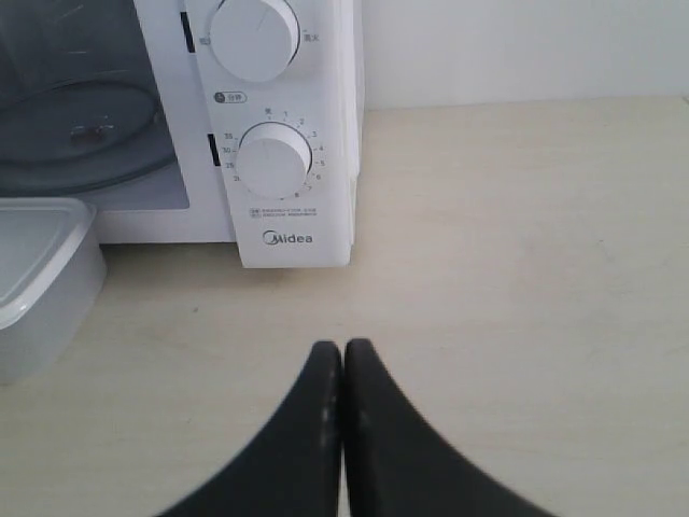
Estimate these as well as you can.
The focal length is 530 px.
* **the spot at x=384, y=152 or the spot at x=685, y=338 farther away:** the spot at x=384, y=152
* **farther from lens, the spot at x=576, y=215 or the spot at x=220, y=70:** the spot at x=576, y=215
* **the spot at x=627, y=502 depth estimate:** 10.1 inches
